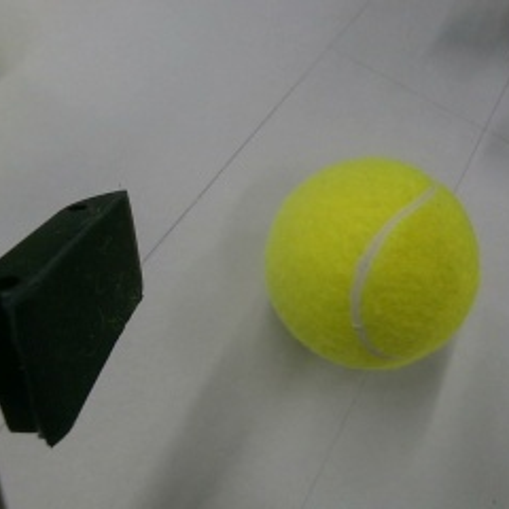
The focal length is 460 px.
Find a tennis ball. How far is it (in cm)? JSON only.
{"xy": [372, 255], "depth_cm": 11.9}
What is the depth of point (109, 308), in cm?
8.3
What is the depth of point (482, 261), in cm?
19.8
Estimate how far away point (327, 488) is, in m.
0.147
